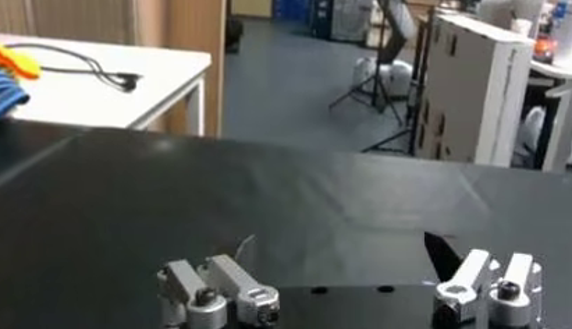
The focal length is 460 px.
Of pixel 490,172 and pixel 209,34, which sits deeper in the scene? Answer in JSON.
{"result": "pixel 209,34"}

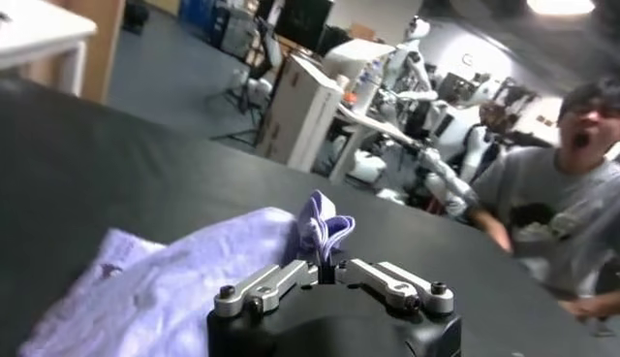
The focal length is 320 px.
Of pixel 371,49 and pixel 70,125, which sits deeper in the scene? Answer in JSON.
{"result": "pixel 371,49"}

